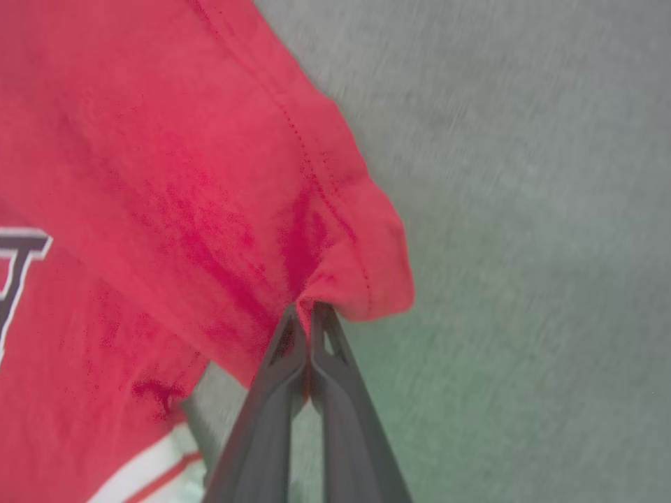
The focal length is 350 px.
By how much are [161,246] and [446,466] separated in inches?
5.86

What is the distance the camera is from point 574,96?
154 millimetres

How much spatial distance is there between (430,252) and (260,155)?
0.08 m

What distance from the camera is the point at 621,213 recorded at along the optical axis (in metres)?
0.15

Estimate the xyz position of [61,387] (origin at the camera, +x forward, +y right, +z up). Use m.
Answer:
(0.135, -0.119, -0.059)

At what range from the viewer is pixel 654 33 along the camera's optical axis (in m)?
0.16

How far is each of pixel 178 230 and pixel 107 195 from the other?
34mm

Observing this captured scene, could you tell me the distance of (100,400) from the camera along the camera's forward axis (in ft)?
0.44

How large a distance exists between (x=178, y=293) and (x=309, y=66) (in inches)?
4.37

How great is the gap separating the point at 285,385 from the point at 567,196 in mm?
143

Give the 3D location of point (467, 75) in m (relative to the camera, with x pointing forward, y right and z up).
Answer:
(0.151, 0.056, 0.076)

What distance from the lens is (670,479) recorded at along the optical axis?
0.15 metres

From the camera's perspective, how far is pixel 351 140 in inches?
5.57

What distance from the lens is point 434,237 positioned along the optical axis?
0.484ft

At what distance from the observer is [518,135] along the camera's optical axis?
5.97 inches

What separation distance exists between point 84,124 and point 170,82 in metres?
0.04

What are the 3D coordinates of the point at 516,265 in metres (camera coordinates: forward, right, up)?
(0.150, 0.074, -0.006)

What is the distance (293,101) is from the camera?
0.13 meters
